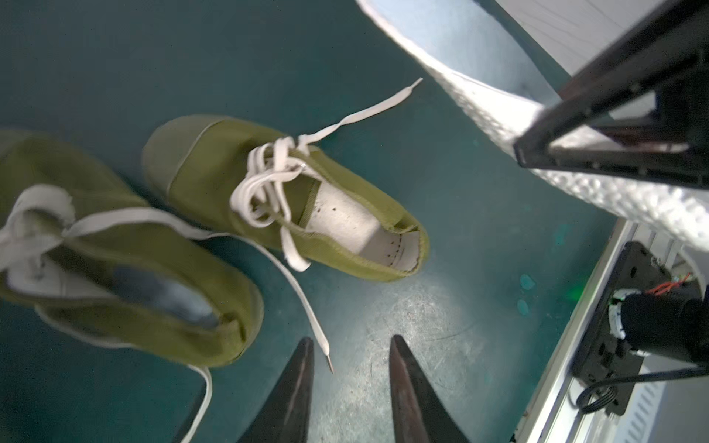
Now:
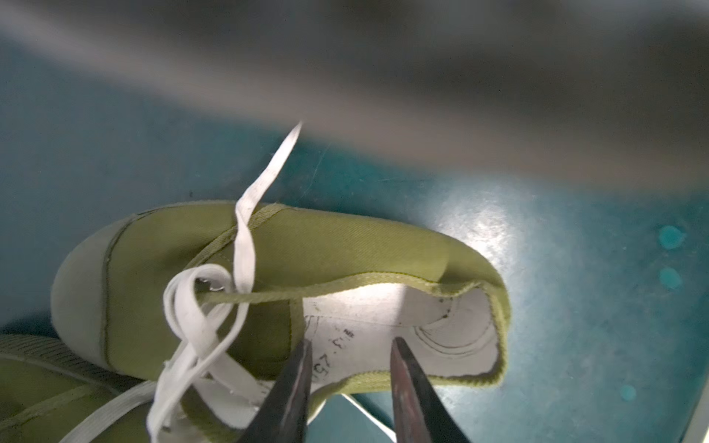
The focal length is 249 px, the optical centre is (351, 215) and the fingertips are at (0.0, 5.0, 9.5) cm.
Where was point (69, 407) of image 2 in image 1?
[129, 202]
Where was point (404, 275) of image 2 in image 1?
[379, 210]
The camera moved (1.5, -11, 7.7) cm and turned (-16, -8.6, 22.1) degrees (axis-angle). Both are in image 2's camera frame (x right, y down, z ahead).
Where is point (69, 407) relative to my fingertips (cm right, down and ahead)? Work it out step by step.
In image 1: (129, 202)
Lens distortion: small
Corrected for the turn = (129, 202) rotated by (16, 8.6, -22.1) degrees = (184, 208)
Shift in y = 208 - 407 = -199 px
Pixels from centre = 208 - 215 = -7 px
Depth = (focal length * move down - pixels from centre * move ahead) / shift = (249 * (-11) - (-7) * 7.7) / (-199) = (-2739 - (-53.9)) / (-199) = -2685.1 / (-199) = 13.5 cm
Right of the camera ≈ -15.3 cm
Down from the camera ≈ 9.8 cm
From the fingertips = (right, down, depth) - fingertips = (-15.3, 9.8, 13.5) - (0.0, 5.0, 9.5) = (-15.3, 4.8, 4.0) cm
Would the fingertips close on that exact spot? no
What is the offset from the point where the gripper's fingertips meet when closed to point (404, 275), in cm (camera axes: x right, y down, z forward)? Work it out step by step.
In image 1: (379, 210)
Lens distortion: small
Corrected for the turn = (379, 210) rotated by (16, 8.6, -22.1) degrees = (401, 120)
Shift in y = 120 - 275 = -155 px
Pixels from centre = 120 - 215 = -95 px
Depth = (focal length * move down - pixels from centre * move ahead) / shift = (249 * (-11) - (-95) * 7.7) / (-155) = (-2739 - (-731.5)) / (-155) = -2007.5 / (-155) = 13.0 cm
Right of the camera ≈ 2.8 cm
Down from the camera ≈ 2.9 cm
From the fingertips = (right, down, depth) - fingertips = (2.8, 2.9, 13.0) - (0.0, 5.0, 9.5) = (2.8, -2.1, 3.5) cm
Would the fingertips close on that exact spot? no
